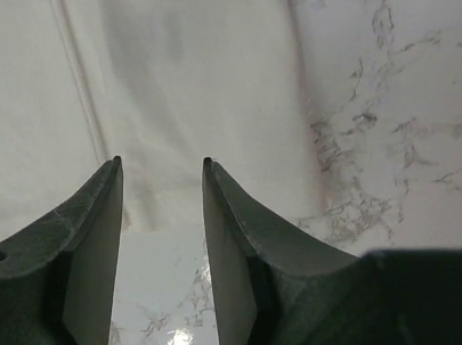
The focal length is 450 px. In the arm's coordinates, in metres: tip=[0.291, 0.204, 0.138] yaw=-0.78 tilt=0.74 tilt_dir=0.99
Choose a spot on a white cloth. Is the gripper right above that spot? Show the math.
White cloth: at (81, 18)
Where the gripper would land: (199, 116)
Error right in the image ≈ -0.073 m
Error up in the image ≈ 0.059 m
Image right, in the arm's axes = (cos(yaw), sin(yaw)) = (cos(-0.78), sin(-0.78)) = (0.711, -0.703)
Image up, in the arm's axes = (-sin(yaw), cos(yaw)) = (0.703, 0.711)
Move = error right × image right + error up × image up = -0.073 × (0.711, -0.703) + 0.059 × (0.703, 0.711) = (-0.010, 0.093) m
Goal = tip + move = (0.291, 0.204) + (-0.010, 0.093) = (0.281, 0.297) m
Length of the move = √((-0.010)² + 0.093²) = 0.094 m
Lined up (within 0.02 m)? 0.094 ≥ 0.02, so no
